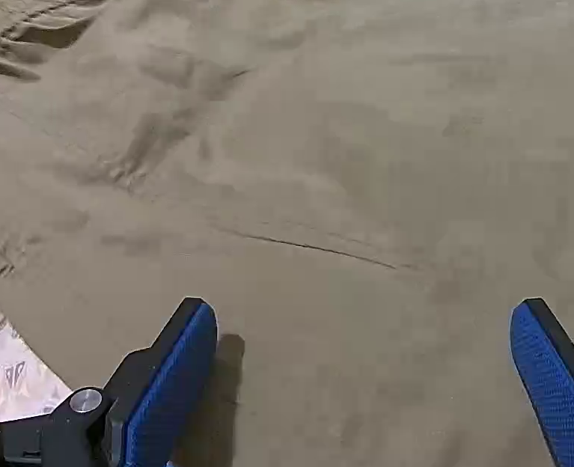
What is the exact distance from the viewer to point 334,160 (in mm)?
174

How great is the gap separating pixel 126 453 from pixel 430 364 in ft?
0.302

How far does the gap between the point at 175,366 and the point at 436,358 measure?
77mm

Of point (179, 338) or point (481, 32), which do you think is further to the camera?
point (481, 32)

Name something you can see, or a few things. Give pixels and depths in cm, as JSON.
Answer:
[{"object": "pants", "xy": [317, 174], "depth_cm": 17.3}]

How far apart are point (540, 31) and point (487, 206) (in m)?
0.101

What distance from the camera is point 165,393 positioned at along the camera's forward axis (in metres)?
0.088

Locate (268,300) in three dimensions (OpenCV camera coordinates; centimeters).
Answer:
(-0.6, 2.2, 15.0)

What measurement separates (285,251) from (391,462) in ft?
0.255

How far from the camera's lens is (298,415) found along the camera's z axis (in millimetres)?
131

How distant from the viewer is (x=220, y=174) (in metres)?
0.185

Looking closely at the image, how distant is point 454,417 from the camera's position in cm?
12.0

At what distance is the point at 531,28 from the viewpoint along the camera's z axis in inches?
6.81

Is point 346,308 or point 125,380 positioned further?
point 346,308

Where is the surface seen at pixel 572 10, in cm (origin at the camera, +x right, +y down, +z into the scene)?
(13.3, -10.6, 17.0)

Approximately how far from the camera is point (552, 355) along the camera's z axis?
0.083 m

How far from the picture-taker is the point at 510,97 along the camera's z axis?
0.157 m

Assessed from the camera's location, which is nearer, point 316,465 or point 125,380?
point 125,380
